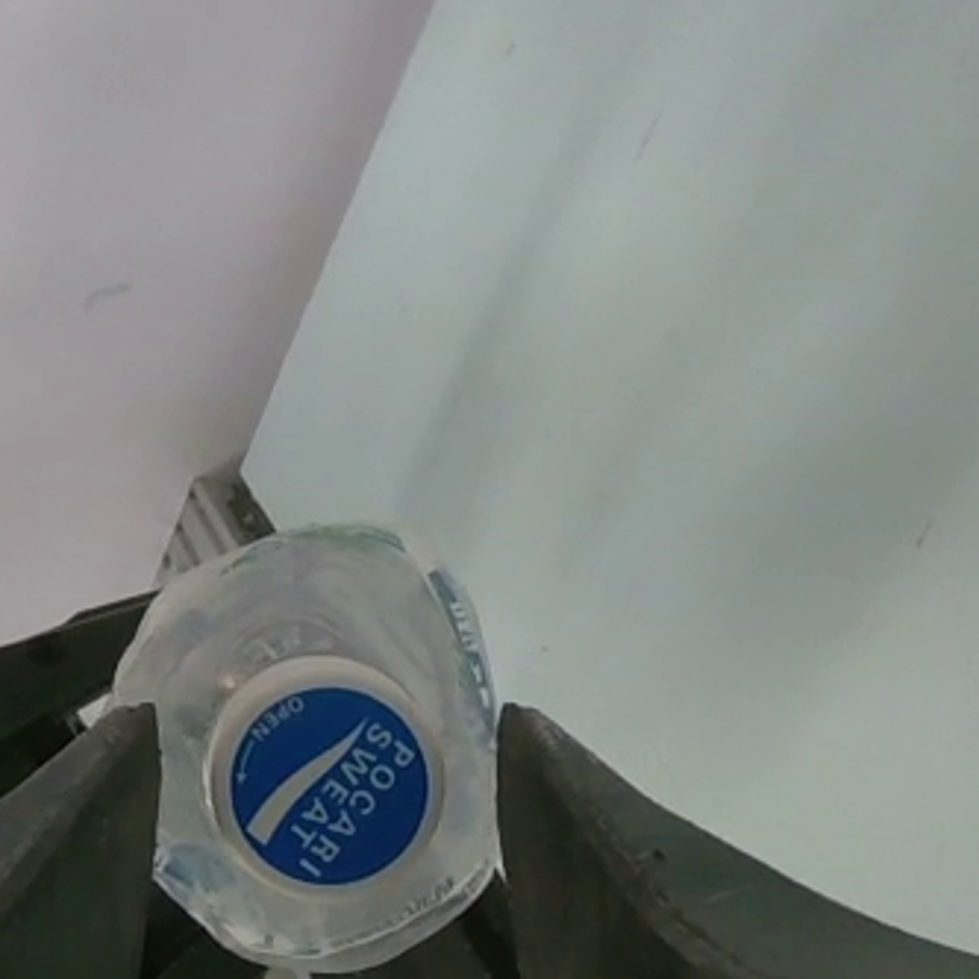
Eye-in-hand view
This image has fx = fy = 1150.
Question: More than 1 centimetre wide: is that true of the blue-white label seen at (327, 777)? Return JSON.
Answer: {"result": true}

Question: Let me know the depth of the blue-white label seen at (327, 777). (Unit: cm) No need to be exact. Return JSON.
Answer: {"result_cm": 14}

